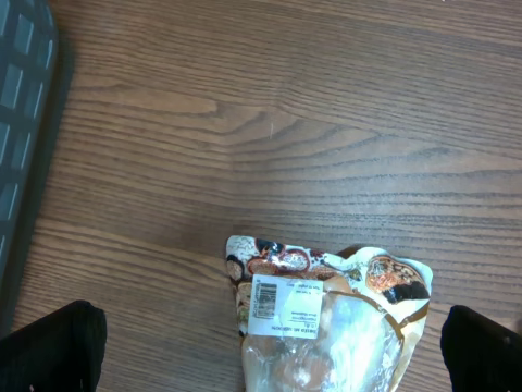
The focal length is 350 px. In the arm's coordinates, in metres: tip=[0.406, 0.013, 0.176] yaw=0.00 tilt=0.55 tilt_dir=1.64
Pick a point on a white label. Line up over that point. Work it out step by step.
White label: pixel (285, 298)
Going straight down, the gripper lands at: (276, 264)
Gap right in the image: about 0.007 m
Gap up in the image: about -0.022 m
Image right, in the arm's axes = (cos(yaw), sin(yaw)) = (cos(0.00), sin(0.00)) = (1.000, 0.000)
Image up, in the arm's axes = (-sin(yaw), cos(yaw)) = (0.000, 1.000)
Move = gap right * image right + gap up * image up = 0.007 * (1.000, 0.000) + (-0.022) * (0.000, 1.000) = (0.007, -0.022) m
Goal = tip + move = (0.406, 0.013) + (0.007, -0.022) = (0.413, -0.009) m
Length of the move = sqrt(0.007^2 + (-0.022)^2) = 0.023 m
Lined up already (within 0.02 m)? 0.023 >= 0.02, so no
